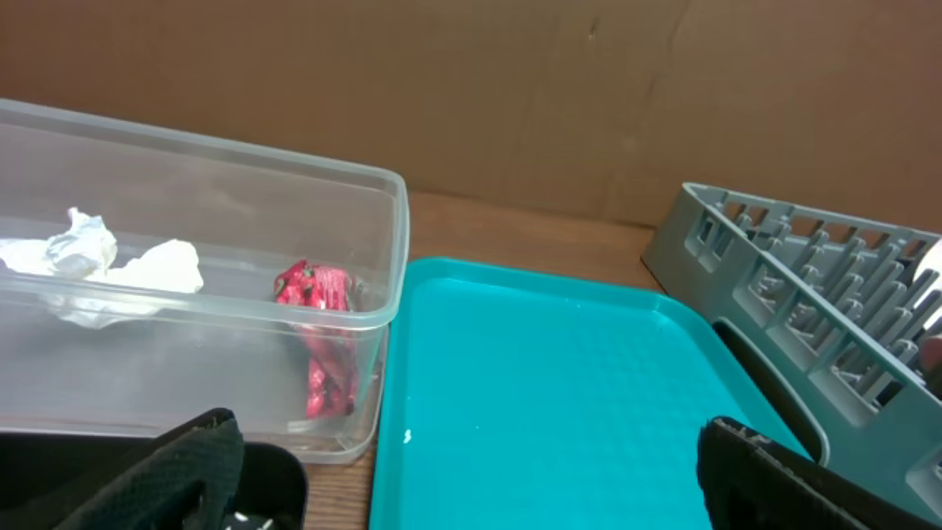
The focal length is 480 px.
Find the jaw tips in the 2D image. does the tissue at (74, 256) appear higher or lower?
Higher
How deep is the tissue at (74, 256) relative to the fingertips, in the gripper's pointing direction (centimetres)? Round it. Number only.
16
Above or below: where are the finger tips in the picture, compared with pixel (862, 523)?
Above
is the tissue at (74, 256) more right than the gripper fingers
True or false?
False
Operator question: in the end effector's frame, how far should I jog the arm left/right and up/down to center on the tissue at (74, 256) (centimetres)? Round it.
21 to the left, 4 down
